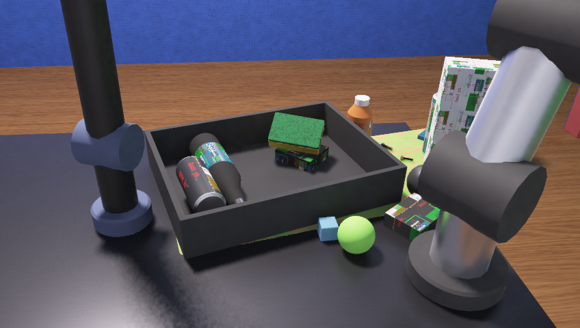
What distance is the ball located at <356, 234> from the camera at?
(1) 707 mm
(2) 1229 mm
(1) 707 mm
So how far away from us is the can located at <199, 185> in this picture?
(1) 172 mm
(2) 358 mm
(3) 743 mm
(3) 743 mm
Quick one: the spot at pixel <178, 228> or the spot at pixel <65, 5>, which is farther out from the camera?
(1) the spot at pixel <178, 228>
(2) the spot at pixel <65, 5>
(1) the spot at pixel <178, 228>
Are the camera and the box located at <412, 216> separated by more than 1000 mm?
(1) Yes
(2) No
(2) No
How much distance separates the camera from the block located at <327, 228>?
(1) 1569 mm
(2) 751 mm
(2) 751 mm
